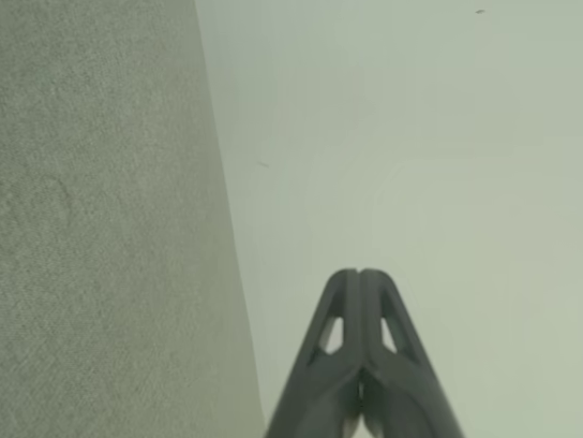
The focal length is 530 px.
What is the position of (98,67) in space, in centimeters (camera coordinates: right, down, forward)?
(-8.9, -7.0, 25.7)

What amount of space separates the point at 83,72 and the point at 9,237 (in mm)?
87

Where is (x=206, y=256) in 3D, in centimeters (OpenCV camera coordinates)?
(-6.6, 3.0, 41.9)

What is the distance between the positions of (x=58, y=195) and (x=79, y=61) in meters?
0.06

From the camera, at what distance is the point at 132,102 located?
0.962 ft

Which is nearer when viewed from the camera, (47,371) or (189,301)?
(47,371)

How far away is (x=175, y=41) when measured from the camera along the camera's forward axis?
1.189 ft

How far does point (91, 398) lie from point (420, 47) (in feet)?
1.37

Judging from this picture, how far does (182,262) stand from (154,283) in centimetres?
5.1

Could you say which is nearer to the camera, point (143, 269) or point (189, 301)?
point (143, 269)

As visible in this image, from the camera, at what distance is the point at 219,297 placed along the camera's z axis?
44.9cm

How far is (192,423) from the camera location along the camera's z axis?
1.245ft

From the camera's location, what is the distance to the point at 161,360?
1.048 ft

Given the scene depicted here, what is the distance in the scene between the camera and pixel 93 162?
0.25 meters

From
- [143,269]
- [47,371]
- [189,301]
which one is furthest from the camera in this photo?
[189,301]

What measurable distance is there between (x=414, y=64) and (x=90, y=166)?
1.172ft

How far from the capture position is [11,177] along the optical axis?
19.4 cm

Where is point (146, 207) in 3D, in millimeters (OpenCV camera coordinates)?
(-81, -6, 307)

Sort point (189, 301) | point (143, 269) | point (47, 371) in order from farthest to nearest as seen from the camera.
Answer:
1. point (189, 301)
2. point (143, 269)
3. point (47, 371)

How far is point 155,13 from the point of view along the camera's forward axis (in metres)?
0.33

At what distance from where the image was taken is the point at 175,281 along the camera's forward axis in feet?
1.14

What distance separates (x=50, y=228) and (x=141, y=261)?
0.280ft
